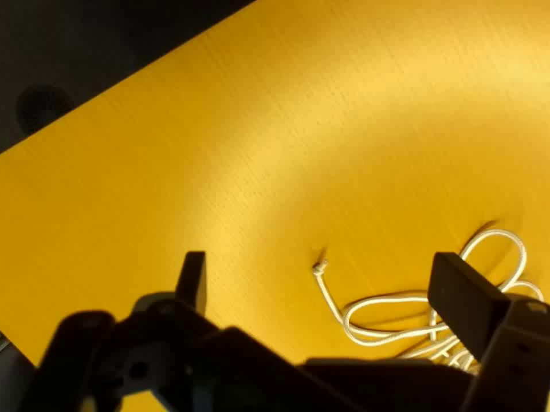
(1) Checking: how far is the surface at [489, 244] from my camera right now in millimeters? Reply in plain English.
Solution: 464 mm.
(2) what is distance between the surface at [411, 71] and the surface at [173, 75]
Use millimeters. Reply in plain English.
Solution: About 213 mm.
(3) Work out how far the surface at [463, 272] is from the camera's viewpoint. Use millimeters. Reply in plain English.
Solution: The depth is 143 mm.
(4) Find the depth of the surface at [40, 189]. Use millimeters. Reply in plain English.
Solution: Around 434 mm.
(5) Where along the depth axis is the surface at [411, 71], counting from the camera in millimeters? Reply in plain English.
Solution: 383 mm.
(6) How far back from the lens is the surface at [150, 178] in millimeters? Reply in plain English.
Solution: I'd say 429 mm.
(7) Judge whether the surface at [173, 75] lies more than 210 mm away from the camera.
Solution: yes
